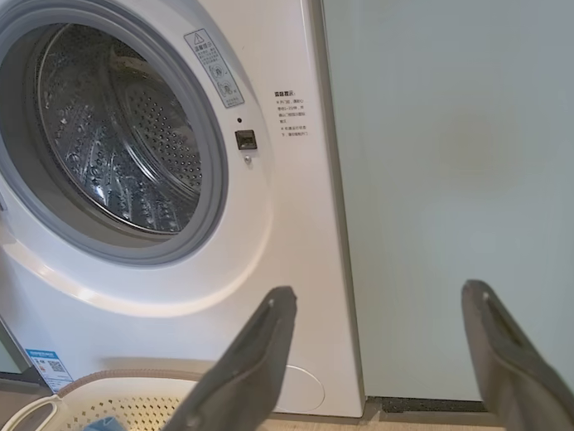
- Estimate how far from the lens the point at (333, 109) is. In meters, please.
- roughly 0.45 m
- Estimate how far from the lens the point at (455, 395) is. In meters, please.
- roughly 0.55 m
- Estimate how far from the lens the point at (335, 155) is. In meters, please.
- roughly 0.46 m
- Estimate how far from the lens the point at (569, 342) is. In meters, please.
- roughly 0.46 m
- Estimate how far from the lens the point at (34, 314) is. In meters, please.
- roughly 0.73 m
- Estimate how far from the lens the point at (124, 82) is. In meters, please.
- roughly 0.59 m
